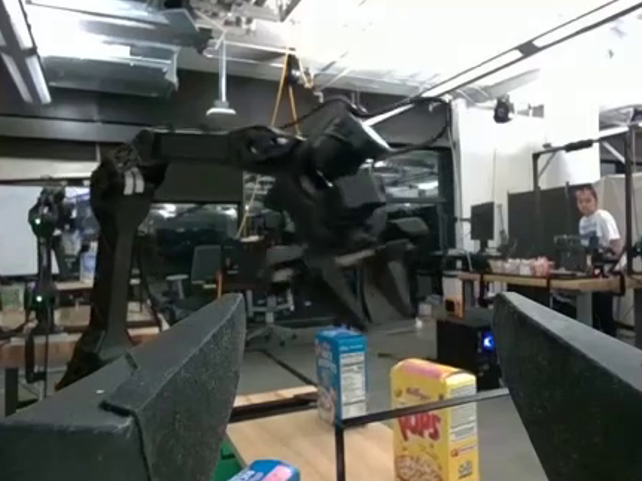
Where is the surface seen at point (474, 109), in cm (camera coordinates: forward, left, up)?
(489.5, -157.4, 134.2)

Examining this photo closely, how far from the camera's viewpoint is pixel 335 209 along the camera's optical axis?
472mm

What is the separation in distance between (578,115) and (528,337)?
5.311 m

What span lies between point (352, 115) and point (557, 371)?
0.441 metres

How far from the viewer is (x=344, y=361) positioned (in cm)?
64.0

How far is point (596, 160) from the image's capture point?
4544 millimetres

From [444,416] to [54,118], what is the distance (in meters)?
4.841

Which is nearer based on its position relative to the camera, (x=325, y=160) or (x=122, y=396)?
(x=122, y=396)

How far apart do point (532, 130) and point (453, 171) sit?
3.002ft

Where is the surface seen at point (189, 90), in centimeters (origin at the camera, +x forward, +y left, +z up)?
(471.8, 126.4, 145.9)

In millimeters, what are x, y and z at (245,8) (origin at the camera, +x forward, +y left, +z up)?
(3553, 554, 1708)

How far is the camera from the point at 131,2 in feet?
11.309

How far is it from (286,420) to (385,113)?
177.61 inches

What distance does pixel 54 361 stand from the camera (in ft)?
5.528

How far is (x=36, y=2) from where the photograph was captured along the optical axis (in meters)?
3.313

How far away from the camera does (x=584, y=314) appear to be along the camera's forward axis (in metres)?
3.184

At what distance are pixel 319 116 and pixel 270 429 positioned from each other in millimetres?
437

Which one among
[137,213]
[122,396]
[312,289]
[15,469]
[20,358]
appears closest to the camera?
[15,469]

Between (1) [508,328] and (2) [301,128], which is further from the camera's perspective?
(2) [301,128]

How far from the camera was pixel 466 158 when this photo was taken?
4.875 metres

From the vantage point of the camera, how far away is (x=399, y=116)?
16.545ft

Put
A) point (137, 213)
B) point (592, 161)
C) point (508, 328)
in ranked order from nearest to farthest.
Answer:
point (508, 328) → point (137, 213) → point (592, 161)

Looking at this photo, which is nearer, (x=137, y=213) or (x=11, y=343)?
(x=137, y=213)
